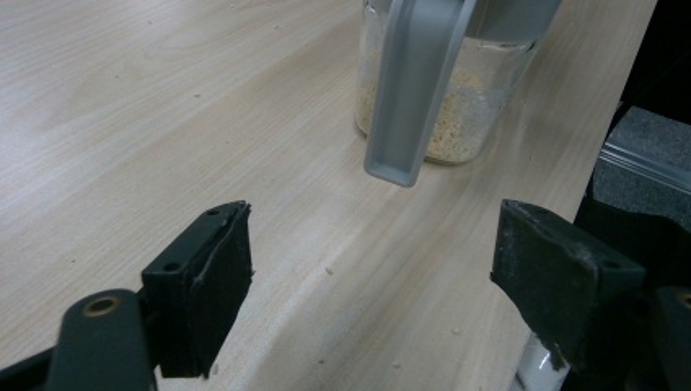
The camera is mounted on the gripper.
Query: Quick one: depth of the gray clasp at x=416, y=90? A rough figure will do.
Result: 12 cm
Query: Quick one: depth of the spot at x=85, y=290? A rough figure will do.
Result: 13 cm
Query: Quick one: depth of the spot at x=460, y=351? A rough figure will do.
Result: 13 cm
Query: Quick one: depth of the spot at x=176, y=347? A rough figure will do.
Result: 6 cm
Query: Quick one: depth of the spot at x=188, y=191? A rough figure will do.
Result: 16 cm
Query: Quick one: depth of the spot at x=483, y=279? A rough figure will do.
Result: 15 cm
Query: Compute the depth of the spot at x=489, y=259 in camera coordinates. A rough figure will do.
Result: 15 cm
